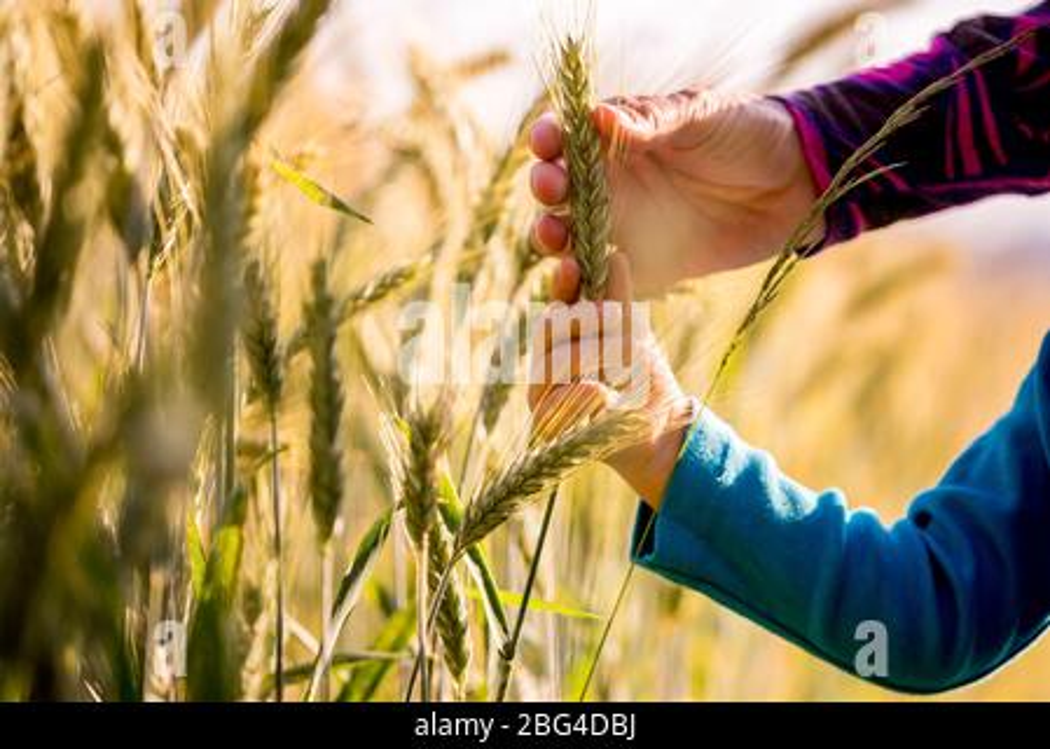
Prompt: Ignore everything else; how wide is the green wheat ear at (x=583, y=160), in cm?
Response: 1.5 centimeters

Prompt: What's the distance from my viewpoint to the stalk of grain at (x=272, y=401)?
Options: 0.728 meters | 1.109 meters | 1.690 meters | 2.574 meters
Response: 1.109 meters

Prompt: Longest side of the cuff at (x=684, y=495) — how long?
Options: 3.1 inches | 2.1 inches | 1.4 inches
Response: 3.1 inches

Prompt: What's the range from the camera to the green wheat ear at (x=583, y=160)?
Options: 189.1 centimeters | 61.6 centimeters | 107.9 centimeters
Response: 107.9 centimeters

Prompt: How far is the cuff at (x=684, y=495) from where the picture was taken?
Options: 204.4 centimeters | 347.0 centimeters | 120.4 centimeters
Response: 120.4 centimeters

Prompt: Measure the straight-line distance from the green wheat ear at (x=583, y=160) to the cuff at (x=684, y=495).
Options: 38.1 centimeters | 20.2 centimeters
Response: 20.2 centimeters

